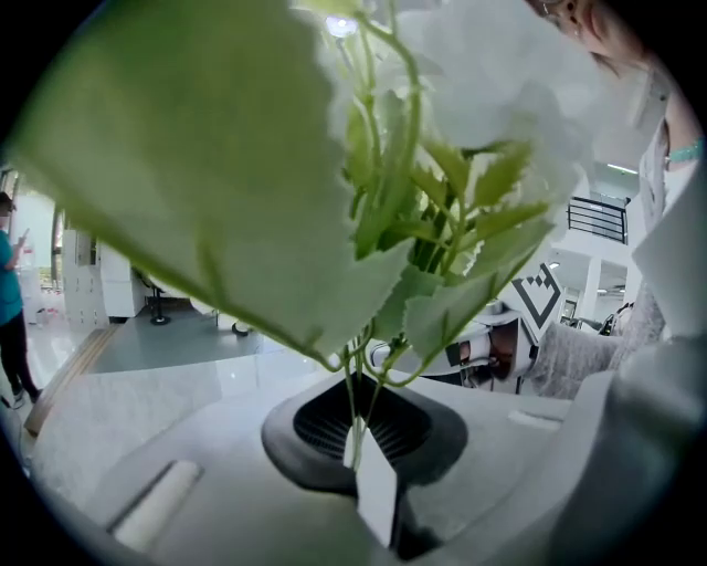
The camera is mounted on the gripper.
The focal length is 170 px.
Question: What's the depth of the point at (222, 335) in this frame?
Answer: 1.62 meters

Question: What depth would a depth sensor at the camera report for the point at (227, 327)?
Answer: 1.81 meters

Question: how far the point at (222, 335) from the point at (227, 327)
Answer: 0.21 meters

